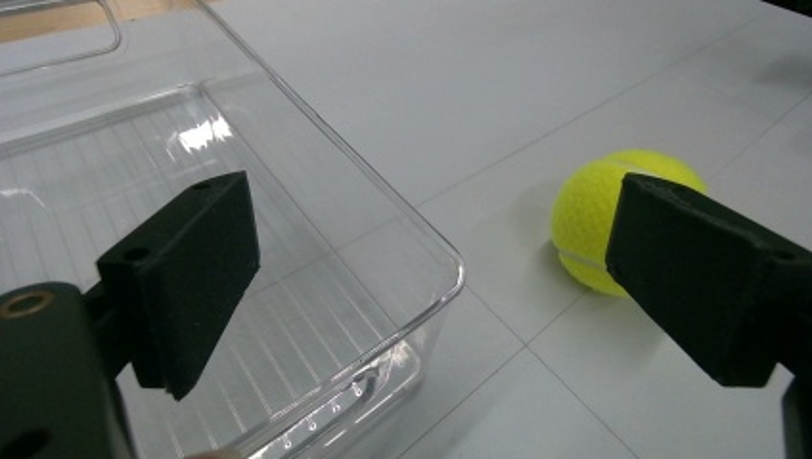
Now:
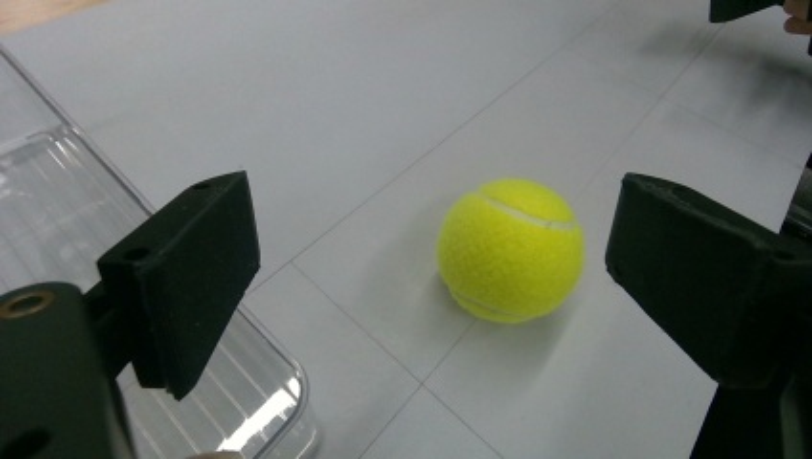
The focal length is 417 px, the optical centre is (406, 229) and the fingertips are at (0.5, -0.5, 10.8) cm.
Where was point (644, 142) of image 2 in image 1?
[761, 159]
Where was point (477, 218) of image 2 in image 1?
[607, 177]
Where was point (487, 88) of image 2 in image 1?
[593, 94]
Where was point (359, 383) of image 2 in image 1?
[462, 333]
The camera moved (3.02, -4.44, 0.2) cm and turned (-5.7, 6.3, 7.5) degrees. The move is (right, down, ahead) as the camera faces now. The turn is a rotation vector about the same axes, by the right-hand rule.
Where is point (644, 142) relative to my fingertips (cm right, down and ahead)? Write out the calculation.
Match in image 1: (761, 159)
Lens distortion: small
Corrected for the turn = (761, 159) rotated by (5.7, -6.3, -7.5) degrees = (683, 82)
Parallax in y = 82 - 142 = -60 px
Pixels from centre = 82 - 229 = -147 px
Depth = (focal length * move down - pixels from centre * move ahead) / parallax = (417 * (-4.44) - (-147) * 0.2) / (-60) = (-1851.48 - (-29.4)) / (-60) = -1822.08 / (-60) = 30.4 cm
Right of the camera ≈ 17.6 cm
Down from the camera ≈ -6.4 cm
From the fingertips = (right, down, depth) - fingertips = (17.6, -6.4, 30.4) - (0.5, -0.5, 10.8) = (17.1, -5.9, 19.6) cm
Between the fingers? no
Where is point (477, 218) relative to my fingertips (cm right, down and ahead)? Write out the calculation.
Match in image 1: (607, 177)
Lens distortion: small
Corrected for the turn = (607, 177) rotated by (5.7, -6.3, -7.5) degrees = (546, 115)
Parallax in y = 115 - 218 = -103 px
Pixels from centre = 115 - 229 = -114 px
Depth = (focal length * move down - pixels from centre * move ahead) / parallax = (417 * (-4.44) - (-114) * 0.2) / (-103) = (-1851.48 - (-22.8)) / (-103) = -1828.68 / (-103) = 17.8 cm
Right of the camera = (x - centre x) * depth / focal length = (477 - 406) * 17.8 / 417 = 3.0 cm
Down from the camera = (y - centre y) * depth / focal length = (218 - 229) * 17.8 / 417 = -0.5 cm
From the fingertips = (right, down, depth) - fingertips = (3.0, -0.5, 17.8) - (0.5, -0.5, 10.8) = (2.5, 0.0, 7.0) cm
Between the fingers? no
